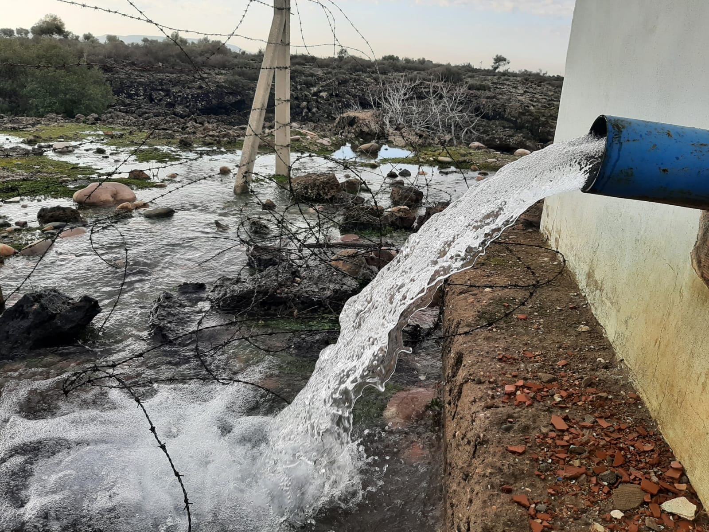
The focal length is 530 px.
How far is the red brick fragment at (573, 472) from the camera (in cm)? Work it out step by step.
Opposite edges: (563, 470), (585, 473)
Actual size ~ 8.5 cm
Size in the image = sqrt((585 - 563)**2 + (473 - 470)**2) = 22 px
Distance from the camera = focal length * actual size / size in the image = 530 * 8.5 / 22 = 204.8 cm
